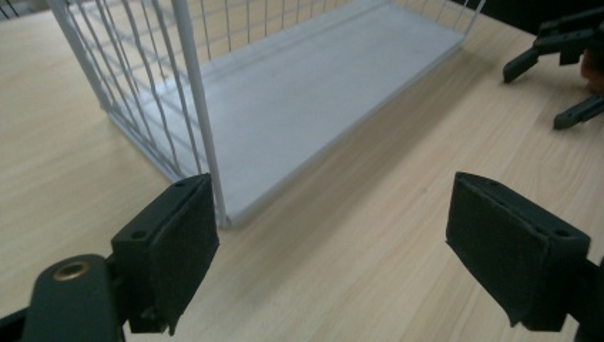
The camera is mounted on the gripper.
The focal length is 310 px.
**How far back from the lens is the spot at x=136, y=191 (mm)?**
~227 millimetres.

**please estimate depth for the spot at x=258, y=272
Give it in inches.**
~7.8 inches.

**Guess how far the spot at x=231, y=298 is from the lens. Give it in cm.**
~18.7 centimetres.

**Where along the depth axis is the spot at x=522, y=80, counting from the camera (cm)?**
~37.7 centimetres.

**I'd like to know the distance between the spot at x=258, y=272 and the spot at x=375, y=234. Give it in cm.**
~8.7 centimetres.

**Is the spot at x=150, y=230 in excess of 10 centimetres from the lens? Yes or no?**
No.

